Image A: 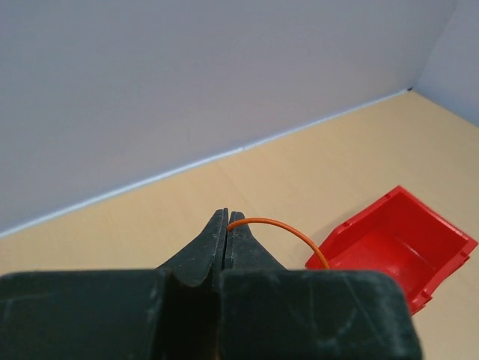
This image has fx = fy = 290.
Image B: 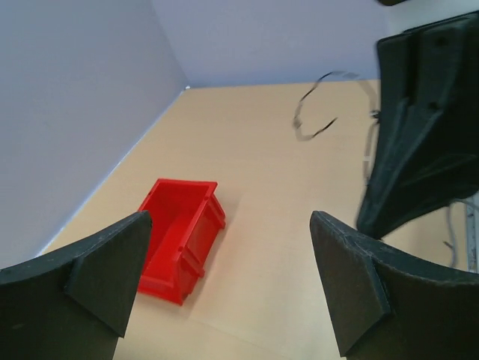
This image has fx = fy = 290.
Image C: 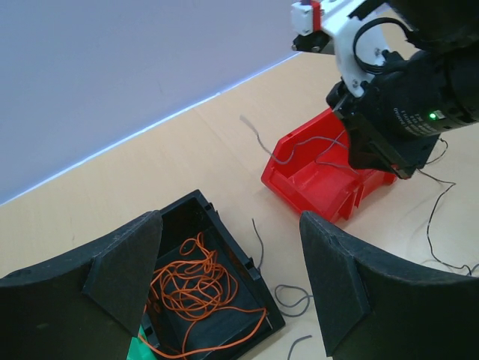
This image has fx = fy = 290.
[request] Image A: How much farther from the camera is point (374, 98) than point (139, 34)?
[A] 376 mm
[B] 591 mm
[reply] A
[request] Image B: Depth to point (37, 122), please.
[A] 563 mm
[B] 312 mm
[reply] A
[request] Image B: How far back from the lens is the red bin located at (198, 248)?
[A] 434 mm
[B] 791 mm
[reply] A
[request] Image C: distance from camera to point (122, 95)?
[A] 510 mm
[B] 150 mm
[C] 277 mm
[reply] A
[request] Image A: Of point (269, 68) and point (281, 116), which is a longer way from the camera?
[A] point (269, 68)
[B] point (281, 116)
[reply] B
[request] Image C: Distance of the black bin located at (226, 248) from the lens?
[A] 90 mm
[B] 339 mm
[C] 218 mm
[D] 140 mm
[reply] B
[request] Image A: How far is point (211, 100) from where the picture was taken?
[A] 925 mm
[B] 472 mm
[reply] B
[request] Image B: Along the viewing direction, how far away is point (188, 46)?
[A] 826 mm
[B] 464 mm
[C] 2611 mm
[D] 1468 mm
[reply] A
